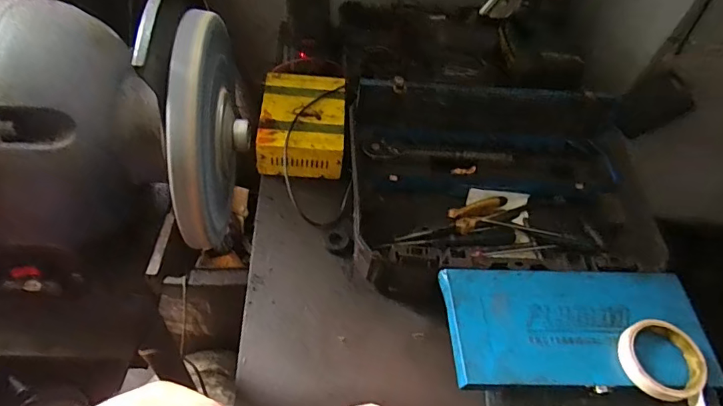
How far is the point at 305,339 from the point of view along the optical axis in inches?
25.42

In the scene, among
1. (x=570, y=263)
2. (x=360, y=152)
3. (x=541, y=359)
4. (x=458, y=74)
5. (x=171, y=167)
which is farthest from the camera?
(x=458, y=74)

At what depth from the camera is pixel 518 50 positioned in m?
1.05

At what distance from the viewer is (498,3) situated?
3.086 feet

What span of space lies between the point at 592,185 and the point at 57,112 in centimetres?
81.3

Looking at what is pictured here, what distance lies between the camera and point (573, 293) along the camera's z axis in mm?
636

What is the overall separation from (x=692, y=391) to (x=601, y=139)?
0.43 m

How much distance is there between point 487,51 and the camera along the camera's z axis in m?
0.96

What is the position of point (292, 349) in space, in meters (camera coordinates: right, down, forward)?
(-0.093, 0.197, 0.635)

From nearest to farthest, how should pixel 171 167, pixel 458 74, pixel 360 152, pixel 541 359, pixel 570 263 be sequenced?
pixel 171 167 → pixel 541 359 → pixel 570 263 → pixel 360 152 → pixel 458 74

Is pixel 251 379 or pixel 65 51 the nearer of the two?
pixel 65 51

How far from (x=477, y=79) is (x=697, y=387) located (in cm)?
56.0

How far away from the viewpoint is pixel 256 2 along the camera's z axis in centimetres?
114.6

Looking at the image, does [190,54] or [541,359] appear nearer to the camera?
[190,54]

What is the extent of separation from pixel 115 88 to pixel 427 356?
511 millimetres

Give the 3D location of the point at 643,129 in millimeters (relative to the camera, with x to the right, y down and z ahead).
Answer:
(489, -127, 867)

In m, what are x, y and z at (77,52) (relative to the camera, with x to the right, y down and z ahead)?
(-0.147, -0.078, 0.243)

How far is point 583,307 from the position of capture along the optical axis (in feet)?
2.05

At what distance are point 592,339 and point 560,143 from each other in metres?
0.37

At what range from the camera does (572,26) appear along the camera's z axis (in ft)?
3.23

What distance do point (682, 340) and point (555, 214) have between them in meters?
0.28

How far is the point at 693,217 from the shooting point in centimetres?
129.1

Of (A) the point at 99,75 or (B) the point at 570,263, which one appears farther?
(B) the point at 570,263
